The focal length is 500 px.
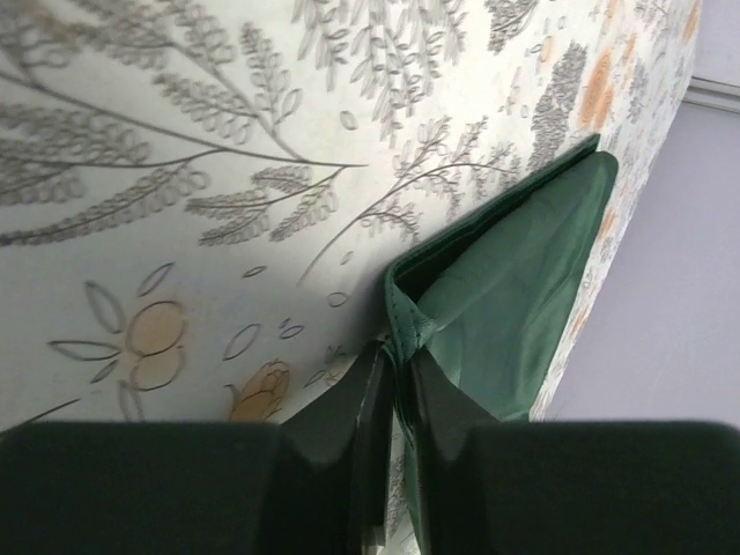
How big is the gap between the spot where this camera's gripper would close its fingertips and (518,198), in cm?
10.4

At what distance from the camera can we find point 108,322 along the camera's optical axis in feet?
0.251

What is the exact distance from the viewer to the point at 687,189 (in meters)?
0.707

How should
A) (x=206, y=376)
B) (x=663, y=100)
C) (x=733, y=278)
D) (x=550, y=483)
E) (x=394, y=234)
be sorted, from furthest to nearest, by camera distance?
(x=733, y=278)
(x=663, y=100)
(x=394, y=234)
(x=206, y=376)
(x=550, y=483)

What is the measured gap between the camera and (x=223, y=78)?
76mm

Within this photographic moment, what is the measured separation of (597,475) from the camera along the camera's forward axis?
1.21 inches

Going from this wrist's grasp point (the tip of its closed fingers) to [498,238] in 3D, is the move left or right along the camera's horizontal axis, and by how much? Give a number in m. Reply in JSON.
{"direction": "right", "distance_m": 0.043}

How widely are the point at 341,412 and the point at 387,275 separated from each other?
5.6cm

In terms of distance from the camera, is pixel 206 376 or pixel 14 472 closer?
pixel 14 472

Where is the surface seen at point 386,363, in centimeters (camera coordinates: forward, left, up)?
(13.2, -0.5, -2.3)

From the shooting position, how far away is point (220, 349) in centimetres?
9.9

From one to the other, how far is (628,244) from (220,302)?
788 mm

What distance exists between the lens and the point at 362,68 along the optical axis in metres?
0.101

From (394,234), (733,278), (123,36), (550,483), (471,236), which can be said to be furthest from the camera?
(733,278)

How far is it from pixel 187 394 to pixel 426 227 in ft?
0.278

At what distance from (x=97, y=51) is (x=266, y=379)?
0.074 meters

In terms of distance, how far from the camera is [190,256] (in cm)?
8.4

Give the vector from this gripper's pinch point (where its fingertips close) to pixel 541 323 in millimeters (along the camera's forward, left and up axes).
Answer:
(113, -84, -4)

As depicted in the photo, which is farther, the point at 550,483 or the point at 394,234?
the point at 394,234

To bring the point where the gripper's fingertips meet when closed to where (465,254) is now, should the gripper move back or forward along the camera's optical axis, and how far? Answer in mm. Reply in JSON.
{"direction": "forward", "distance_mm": 33}

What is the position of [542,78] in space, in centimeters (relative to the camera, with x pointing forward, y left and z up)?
(18.7, -6.7, 7.7)

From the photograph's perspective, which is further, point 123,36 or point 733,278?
point 733,278

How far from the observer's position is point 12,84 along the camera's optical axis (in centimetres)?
5.6

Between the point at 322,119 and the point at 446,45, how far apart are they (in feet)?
0.153

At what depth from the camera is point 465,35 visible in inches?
5.03

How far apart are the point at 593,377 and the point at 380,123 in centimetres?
78.8

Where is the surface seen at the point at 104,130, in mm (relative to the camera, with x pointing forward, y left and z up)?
(65, 34, 19)
